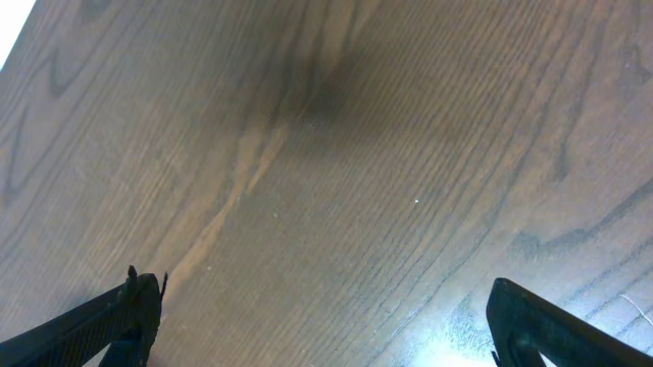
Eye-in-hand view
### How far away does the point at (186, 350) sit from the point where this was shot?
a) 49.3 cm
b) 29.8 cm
b

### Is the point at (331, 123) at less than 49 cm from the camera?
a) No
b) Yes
b

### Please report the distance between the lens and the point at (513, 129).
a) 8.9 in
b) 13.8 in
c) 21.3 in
a

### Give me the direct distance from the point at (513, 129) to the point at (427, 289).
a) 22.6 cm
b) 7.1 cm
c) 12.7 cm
c

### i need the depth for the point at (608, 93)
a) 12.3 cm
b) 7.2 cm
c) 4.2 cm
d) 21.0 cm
d

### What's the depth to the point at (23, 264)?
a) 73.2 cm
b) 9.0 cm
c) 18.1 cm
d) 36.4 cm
d

